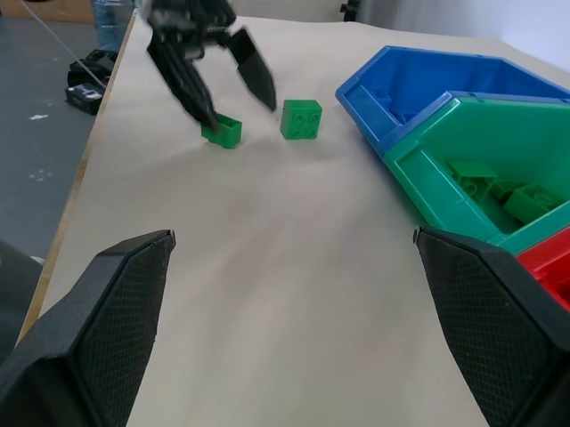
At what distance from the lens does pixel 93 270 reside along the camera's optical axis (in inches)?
2.76

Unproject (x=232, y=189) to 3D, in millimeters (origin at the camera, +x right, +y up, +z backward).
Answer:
(-34, 16, -262)

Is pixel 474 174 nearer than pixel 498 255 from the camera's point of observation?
No

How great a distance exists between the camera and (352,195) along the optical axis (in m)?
0.276

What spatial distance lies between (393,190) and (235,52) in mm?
178

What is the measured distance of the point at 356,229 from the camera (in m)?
0.245

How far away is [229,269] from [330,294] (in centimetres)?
6.0

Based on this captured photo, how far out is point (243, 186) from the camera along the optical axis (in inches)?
10.52

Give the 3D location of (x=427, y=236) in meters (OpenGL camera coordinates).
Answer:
(0.041, -0.007, -0.097)

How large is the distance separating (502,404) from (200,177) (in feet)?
0.772

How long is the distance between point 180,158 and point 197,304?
139 mm

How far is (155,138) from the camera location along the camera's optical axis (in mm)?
299

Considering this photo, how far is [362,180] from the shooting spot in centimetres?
29.3

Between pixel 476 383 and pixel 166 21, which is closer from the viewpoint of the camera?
pixel 476 383

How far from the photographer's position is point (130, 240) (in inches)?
3.32

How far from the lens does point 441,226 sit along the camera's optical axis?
22.1 centimetres

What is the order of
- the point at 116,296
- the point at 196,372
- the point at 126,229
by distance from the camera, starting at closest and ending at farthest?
the point at 116,296 → the point at 196,372 → the point at 126,229

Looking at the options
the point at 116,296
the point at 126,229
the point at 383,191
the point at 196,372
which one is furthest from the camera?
the point at 383,191

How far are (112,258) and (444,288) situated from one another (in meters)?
0.078

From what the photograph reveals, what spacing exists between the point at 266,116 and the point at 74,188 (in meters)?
0.197

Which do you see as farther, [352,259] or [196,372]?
[352,259]

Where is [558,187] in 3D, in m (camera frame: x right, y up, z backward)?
(0.235, 0.020, -0.293)

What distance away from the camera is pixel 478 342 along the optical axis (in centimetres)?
7.3
